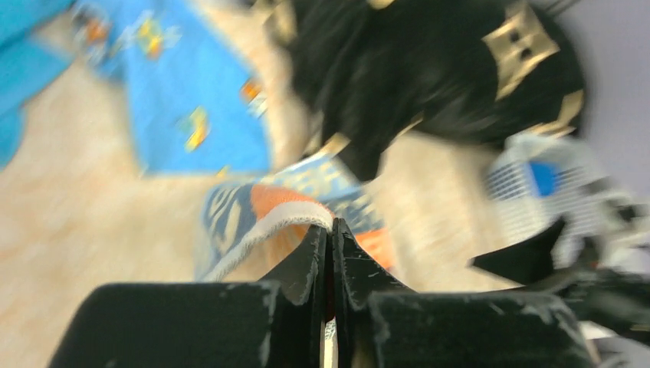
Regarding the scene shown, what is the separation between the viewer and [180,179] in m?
0.418

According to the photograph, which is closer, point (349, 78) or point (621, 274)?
point (621, 274)

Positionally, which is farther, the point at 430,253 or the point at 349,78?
the point at 430,253

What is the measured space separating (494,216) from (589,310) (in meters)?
0.363

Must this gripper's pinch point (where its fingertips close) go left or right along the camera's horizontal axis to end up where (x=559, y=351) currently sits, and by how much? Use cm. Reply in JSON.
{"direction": "right", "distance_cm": 2.1}

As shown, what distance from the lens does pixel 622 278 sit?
0.992 feet

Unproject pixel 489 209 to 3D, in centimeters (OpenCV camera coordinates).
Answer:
(31.3, 5.1, 65.0)

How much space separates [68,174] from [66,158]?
20 mm

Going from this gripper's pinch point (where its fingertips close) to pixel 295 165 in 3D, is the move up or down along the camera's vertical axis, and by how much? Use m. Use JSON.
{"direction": "up", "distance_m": 0.045}

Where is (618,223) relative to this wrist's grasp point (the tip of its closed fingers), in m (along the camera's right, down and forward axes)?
(0.253, 0.015, 0.138)

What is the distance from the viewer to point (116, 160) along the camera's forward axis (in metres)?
0.394

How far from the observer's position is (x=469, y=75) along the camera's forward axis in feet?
1.590

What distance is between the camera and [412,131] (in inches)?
24.56

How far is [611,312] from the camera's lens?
297 mm

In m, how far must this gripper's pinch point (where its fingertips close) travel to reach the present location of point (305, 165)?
0.319

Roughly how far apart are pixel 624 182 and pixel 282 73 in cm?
69.5

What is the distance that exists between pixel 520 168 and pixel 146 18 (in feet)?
1.985

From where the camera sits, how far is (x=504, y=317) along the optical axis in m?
0.032

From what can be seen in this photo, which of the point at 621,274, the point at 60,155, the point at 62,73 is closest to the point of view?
the point at 621,274

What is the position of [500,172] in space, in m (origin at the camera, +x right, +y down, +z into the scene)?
(0.323, -0.021, 0.625)

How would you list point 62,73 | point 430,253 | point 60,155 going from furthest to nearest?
point 430,253 > point 62,73 > point 60,155

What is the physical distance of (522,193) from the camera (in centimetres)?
58.1

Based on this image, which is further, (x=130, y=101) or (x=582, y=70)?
(x=582, y=70)

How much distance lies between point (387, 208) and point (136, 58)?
0.403 meters

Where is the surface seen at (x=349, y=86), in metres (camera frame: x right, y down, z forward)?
(0.025, -0.133, 0.450)

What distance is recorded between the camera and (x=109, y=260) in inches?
14.02

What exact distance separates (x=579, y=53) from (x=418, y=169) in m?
0.357
